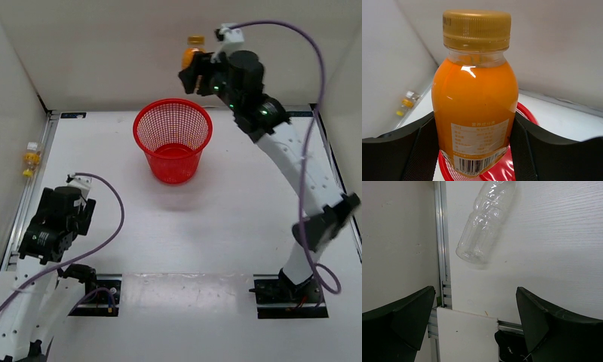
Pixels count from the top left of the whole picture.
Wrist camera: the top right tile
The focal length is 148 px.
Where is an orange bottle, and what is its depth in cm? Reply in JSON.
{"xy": [475, 105], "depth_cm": 8.8}
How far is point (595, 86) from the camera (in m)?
0.458
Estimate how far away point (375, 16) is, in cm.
56.6
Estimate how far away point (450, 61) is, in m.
0.097
